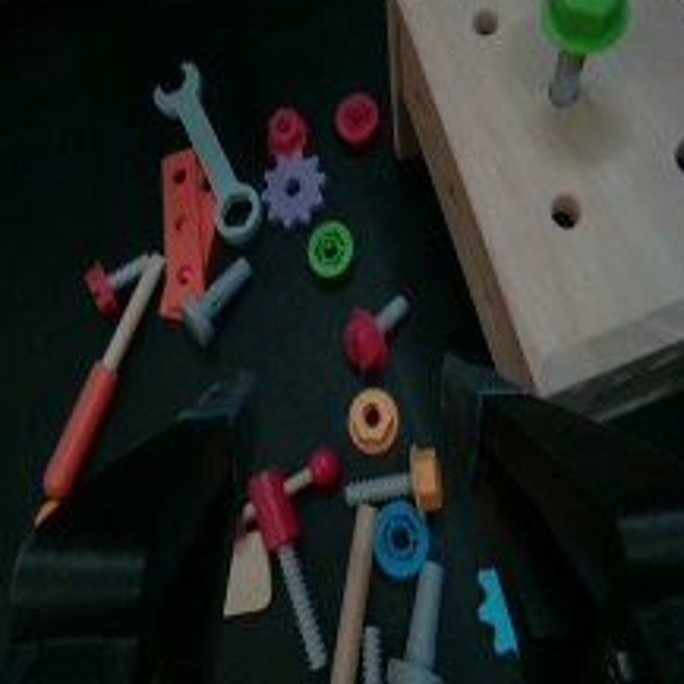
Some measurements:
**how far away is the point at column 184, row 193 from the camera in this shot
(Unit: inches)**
14.9 in

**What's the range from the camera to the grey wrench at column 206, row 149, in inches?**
15.0 in

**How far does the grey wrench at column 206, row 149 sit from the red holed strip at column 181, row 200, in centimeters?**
3.6 cm

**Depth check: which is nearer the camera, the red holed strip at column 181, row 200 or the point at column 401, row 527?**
the point at column 401, row 527

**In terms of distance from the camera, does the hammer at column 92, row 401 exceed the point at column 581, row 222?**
yes

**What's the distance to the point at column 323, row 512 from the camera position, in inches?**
12.6 in

